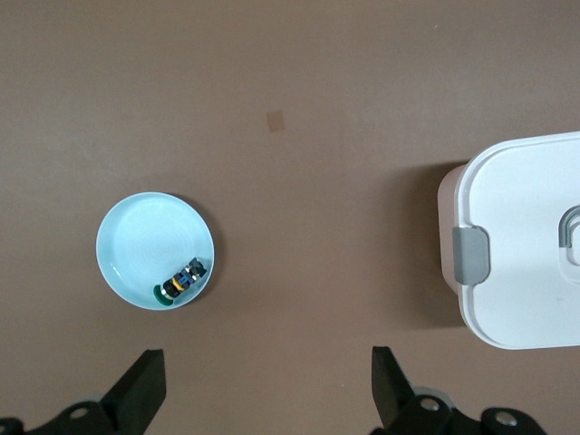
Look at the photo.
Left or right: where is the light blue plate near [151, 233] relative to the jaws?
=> left
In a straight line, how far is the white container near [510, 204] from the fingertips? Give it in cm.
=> 33.1 cm
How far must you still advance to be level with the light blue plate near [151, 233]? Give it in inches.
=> 15.2 in
